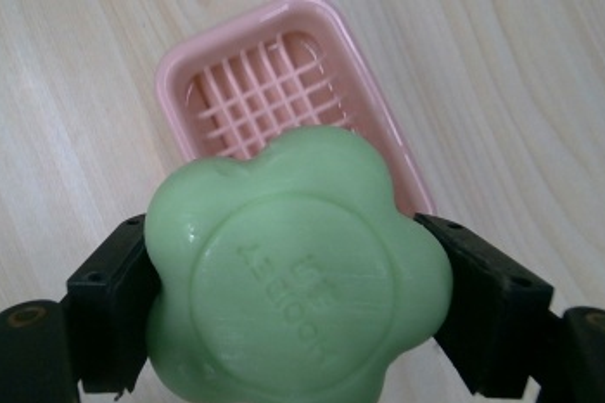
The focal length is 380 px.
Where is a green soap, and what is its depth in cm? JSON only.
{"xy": [305, 275], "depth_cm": 6.7}
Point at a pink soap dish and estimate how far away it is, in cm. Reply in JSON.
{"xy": [270, 75], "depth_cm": 16.8}
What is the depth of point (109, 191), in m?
0.184
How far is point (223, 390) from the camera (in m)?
0.072
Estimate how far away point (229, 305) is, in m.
0.068
